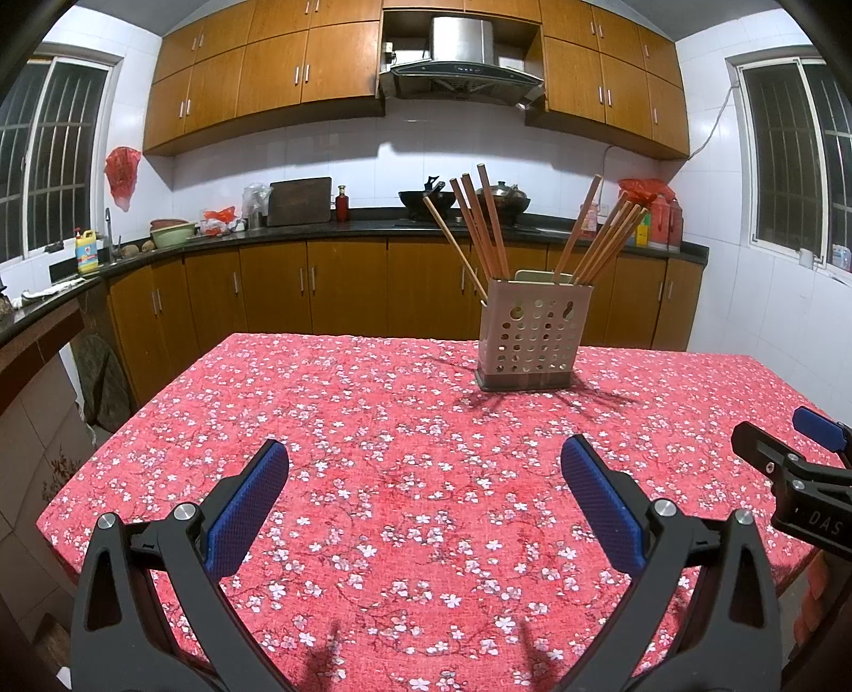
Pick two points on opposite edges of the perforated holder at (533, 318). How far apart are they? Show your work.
Physical span ≈ 15.8 cm
Edges: (524, 390), (541, 271)
Apparent span = √((541 − 524)² + (390 − 271)²) = 120 px
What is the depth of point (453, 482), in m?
0.266
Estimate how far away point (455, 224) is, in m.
1.549
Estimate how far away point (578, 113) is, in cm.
134.6
